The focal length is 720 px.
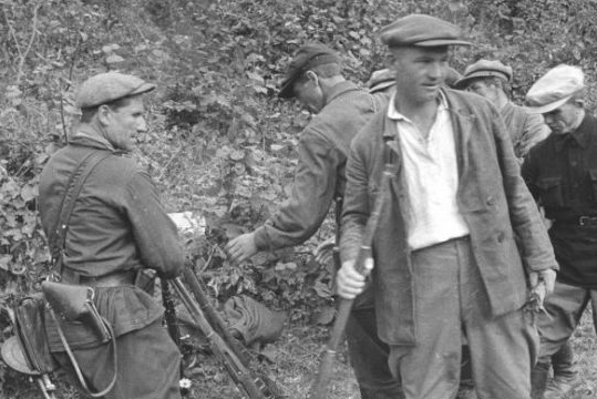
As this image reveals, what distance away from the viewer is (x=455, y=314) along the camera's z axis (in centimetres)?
299

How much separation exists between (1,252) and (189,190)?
1.63 m

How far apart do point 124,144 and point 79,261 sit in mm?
555

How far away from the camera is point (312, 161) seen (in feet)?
11.7

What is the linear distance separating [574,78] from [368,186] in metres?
1.40

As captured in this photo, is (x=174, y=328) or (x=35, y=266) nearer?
(x=174, y=328)

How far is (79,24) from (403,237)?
5652mm

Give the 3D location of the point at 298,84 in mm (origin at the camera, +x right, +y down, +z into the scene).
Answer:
(1, -610, 3851)

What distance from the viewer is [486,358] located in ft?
9.84

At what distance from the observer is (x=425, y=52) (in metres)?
2.84

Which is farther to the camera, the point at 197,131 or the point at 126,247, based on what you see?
the point at 197,131

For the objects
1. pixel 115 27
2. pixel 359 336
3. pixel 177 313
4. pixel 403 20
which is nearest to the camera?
pixel 403 20

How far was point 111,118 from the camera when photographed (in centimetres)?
325

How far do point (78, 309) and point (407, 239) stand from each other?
1.42 metres

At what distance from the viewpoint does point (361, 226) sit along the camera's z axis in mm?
3120

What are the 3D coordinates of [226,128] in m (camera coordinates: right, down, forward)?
(-0.76, -0.76, 7.69)

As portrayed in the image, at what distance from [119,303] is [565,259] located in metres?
2.41

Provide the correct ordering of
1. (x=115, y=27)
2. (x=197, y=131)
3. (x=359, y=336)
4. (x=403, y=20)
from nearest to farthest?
(x=403, y=20), (x=359, y=336), (x=197, y=131), (x=115, y=27)

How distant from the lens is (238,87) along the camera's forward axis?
24.7ft

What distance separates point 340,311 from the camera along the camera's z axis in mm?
2678

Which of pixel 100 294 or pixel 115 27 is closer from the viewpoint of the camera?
pixel 100 294

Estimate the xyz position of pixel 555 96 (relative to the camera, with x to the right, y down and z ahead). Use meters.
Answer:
(1.35, -0.54, 3.72)

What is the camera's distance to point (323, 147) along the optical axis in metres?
3.53
